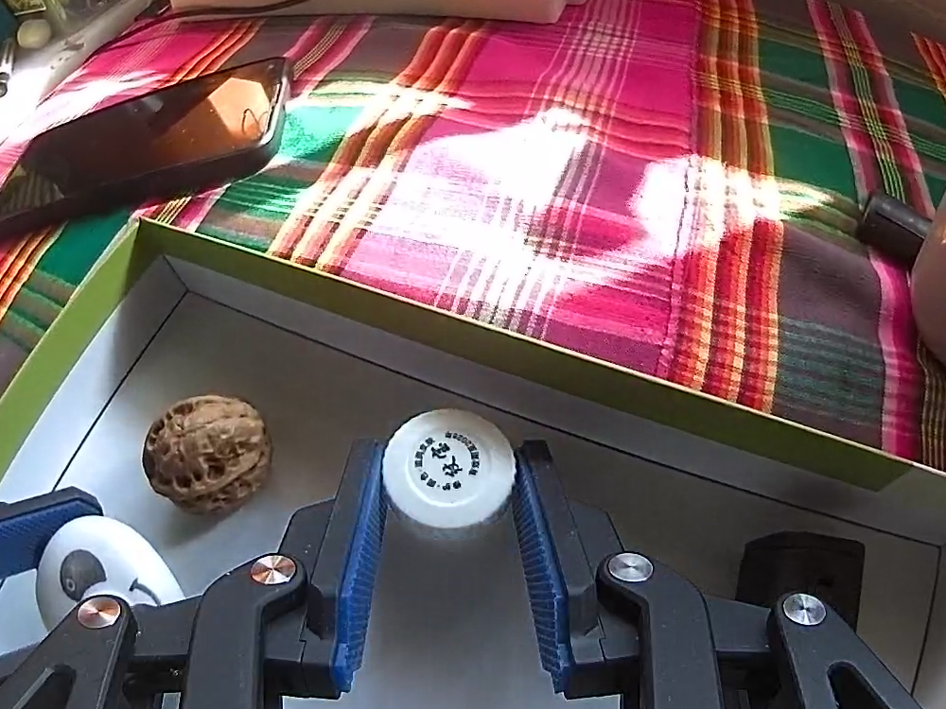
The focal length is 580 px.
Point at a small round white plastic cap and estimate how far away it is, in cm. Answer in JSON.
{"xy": [449, 469], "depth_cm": 11.1}
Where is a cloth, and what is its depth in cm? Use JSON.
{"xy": [639, 182], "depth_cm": 18.3}
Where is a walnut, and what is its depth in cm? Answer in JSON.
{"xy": [208, 452], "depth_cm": 11.9}
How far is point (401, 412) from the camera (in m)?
0.144
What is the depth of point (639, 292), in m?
0.160
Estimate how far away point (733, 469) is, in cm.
11.3
